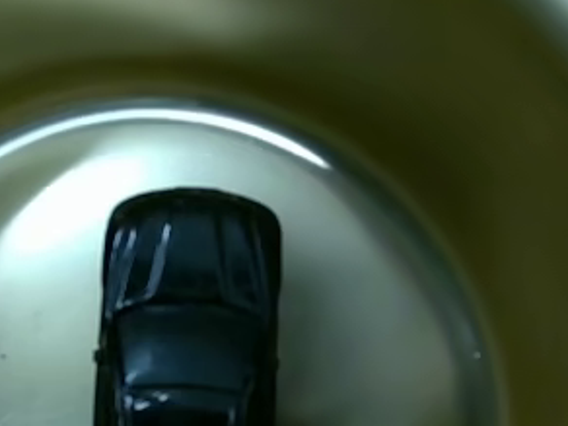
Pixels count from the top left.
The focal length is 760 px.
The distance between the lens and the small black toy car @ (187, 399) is 10.0 cm.
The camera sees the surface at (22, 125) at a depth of 13.7 cm.
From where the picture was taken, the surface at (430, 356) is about 13.6 cm away.
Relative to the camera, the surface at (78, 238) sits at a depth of 13.8 cm.
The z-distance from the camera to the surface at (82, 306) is 13.8 cm.
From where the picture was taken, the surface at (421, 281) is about 13.6 cm away.
